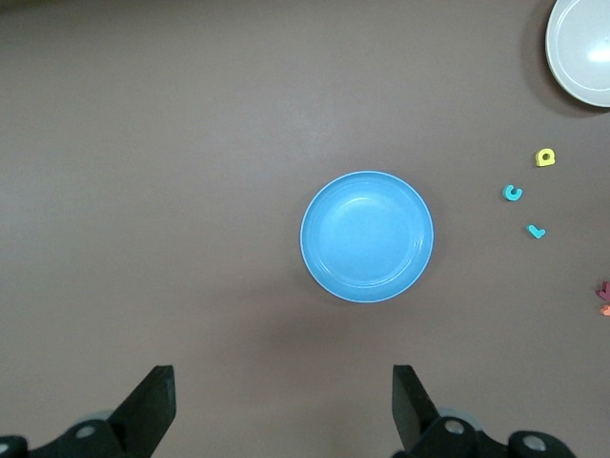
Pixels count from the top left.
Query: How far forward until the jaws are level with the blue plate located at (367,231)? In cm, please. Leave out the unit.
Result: 40.6
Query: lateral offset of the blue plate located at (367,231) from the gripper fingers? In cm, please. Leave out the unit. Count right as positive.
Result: 10.0
